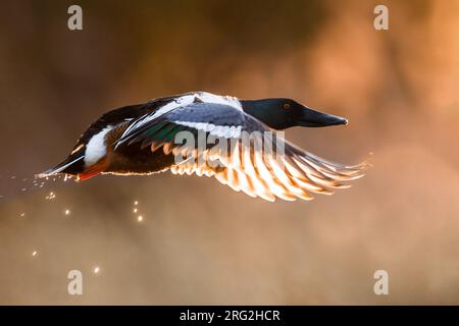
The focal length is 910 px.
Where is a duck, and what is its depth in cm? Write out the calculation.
Location: (217, 152)
Endpoints: (40, 173), (367, 164)
Span in pixels = √((367 − 40)² + (173 − 164)²) = 327 px
Real span ≈ 49.0 cm
Distance = focal length × real span / span in pixels = 910 × 49.0 / 327 = 136.4 cm
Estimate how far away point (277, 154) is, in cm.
133.6
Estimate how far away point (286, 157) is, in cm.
133.5
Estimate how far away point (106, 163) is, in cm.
145.5
